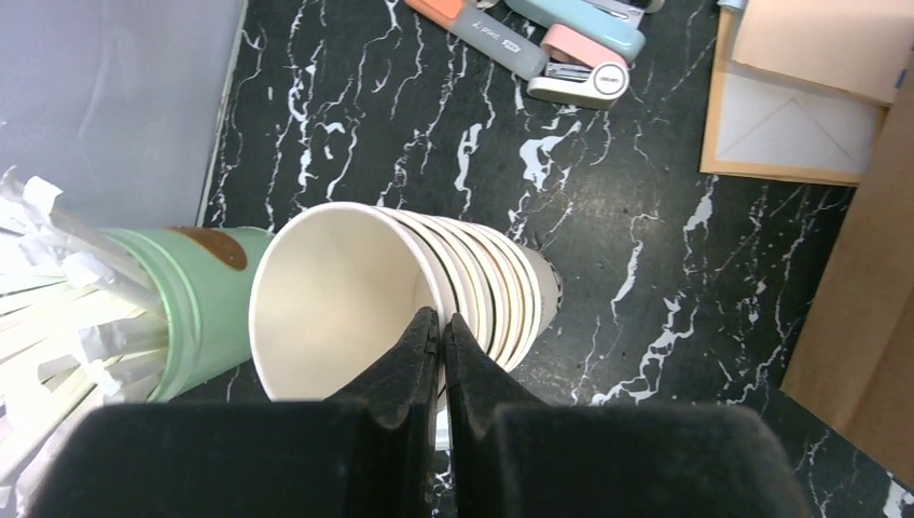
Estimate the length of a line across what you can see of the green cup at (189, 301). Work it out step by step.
Actual size ≈ 9.8 cm
Opposite edges: (189, 227), (191, 387)
Size in pixels = √((191 − 189)² + (387 − 227)²) = 160 px
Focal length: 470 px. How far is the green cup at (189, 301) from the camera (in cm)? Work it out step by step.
Depth = focal length × actual size ÷ size in pixels = 470 × 9.8 ÷ 160 = 28.8 cm
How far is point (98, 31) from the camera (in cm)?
30.0
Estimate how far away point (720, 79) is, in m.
0.324
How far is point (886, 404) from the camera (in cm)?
25.2
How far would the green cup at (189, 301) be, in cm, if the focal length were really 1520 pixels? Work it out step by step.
Depth = focal length × actual size ÷ size in pixels = 1520 × 9.8 ÷ 160 = 93.1 cm
